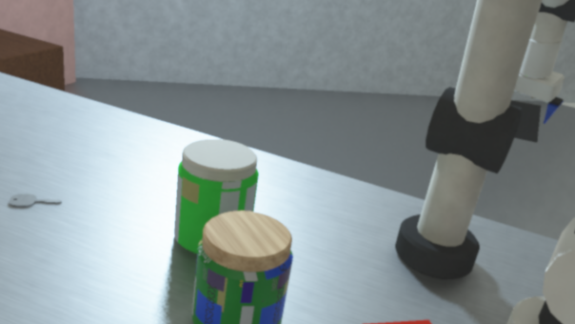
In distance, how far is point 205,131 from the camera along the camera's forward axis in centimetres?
289.5

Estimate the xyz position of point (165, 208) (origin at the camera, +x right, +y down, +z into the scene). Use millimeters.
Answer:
(-151, 57, 675)

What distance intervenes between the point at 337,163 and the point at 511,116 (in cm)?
222.0

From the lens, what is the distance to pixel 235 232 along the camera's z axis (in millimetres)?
466

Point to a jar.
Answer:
(212, 186)

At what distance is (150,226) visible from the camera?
634mm

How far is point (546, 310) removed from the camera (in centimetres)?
49.9

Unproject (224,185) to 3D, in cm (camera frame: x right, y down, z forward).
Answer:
(-6.5, 2.4, 55.7)

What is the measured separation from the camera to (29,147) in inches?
30.36

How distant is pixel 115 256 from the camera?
0.572m

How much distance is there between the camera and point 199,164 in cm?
55.3

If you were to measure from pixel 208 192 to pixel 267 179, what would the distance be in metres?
0.236

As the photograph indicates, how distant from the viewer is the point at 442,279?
0.617 meters

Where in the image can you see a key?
[29, 200]
